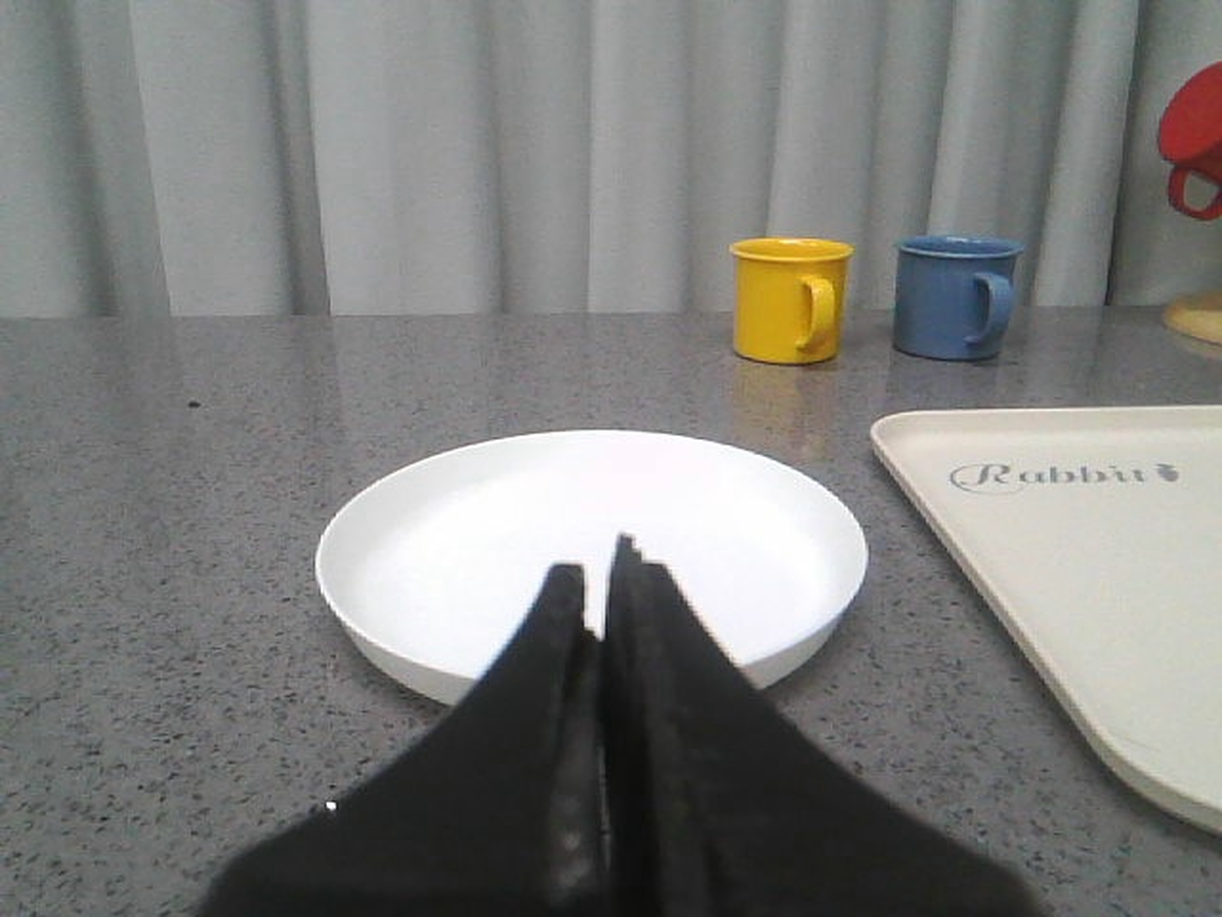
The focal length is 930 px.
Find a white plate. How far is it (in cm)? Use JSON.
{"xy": [442, 554], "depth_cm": 34.8}
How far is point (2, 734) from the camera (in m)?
0.26
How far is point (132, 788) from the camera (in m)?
0.24
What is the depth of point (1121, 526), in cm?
36.0
